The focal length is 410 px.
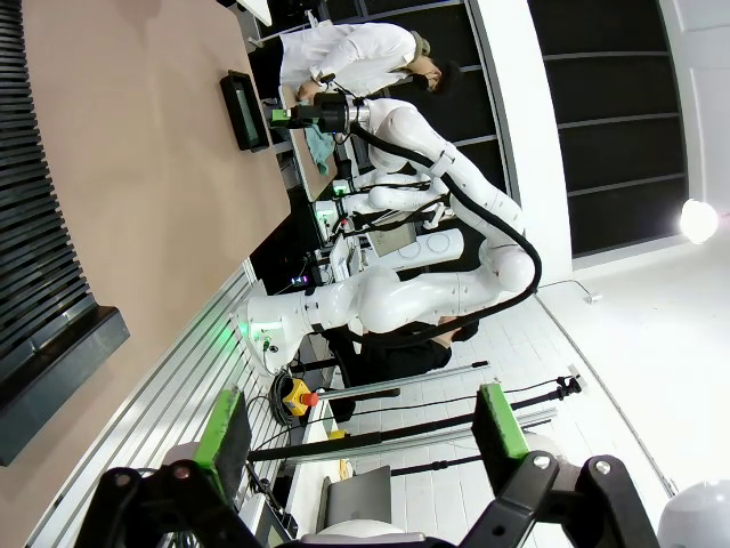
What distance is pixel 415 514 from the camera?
2642 mm

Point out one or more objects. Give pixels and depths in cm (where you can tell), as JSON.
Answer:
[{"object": "long black ribbed rack", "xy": [40, 227], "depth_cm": 26.0}, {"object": "tray", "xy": [246, 107]}]

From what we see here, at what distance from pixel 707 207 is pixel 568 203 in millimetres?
2710

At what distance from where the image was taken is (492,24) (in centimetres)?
393.1

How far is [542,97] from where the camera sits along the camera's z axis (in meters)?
4.25

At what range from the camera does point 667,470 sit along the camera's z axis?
85.12 inches

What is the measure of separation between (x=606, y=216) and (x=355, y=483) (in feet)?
17.44

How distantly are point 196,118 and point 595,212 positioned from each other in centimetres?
558.3

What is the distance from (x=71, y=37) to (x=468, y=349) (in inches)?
175.76

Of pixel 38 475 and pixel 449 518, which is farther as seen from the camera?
pixel 449 518

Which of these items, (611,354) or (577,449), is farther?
(611,354)

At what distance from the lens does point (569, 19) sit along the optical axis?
13.040 ft

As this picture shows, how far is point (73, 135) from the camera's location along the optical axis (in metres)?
0.33

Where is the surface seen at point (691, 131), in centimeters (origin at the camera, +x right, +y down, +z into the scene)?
(454.7, -206.0, 417.9)

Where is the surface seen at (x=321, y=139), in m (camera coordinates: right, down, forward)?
(-0.263, -0.850, 2.401)

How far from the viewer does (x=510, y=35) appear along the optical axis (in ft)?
13.04

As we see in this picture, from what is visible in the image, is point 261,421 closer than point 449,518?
Yes

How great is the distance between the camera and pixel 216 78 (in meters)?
0.74
